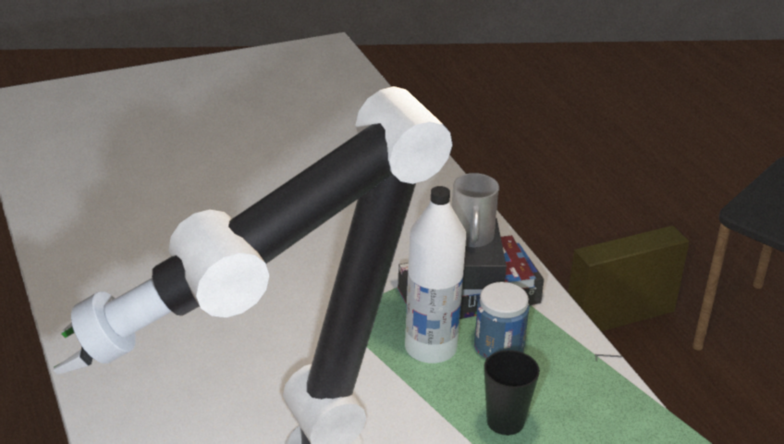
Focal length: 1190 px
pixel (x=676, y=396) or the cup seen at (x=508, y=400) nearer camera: The cup seen at (x=508, y=400).
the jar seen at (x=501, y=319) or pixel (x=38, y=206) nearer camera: The jar seen at (x=501, y=319).
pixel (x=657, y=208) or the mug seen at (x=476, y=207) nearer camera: The mug seen at (x=476, y=207).
